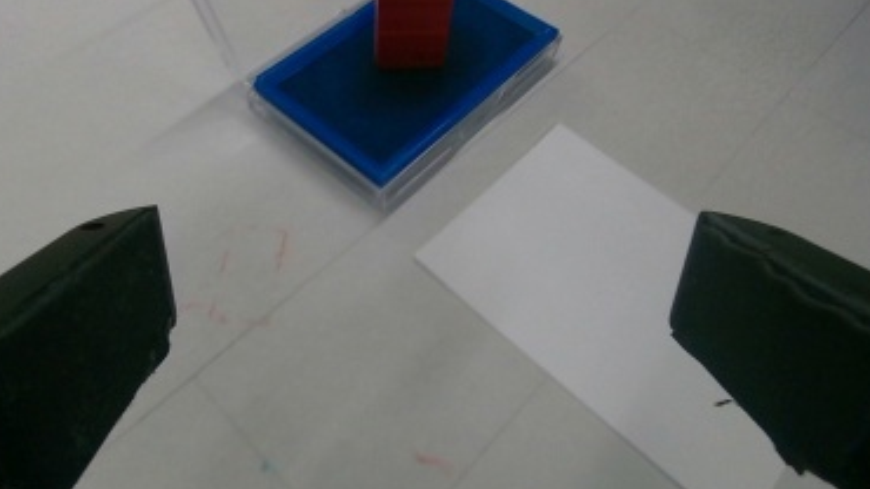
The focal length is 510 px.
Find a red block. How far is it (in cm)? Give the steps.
Position in the image: (415, 27)
Opposite edges: (375, 30), (450, 30)
Span in the image = 450 - 375 = 75 px
Actual span: about 3.3 cm
Distance = focal length * actual span / span in the image = 510 * 3.3 / 75 = 22.4 cm
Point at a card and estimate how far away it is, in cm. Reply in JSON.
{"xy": [607, 309], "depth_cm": 20.3}
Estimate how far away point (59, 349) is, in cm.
6.3
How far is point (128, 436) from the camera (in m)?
0.175
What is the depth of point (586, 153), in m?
0.239
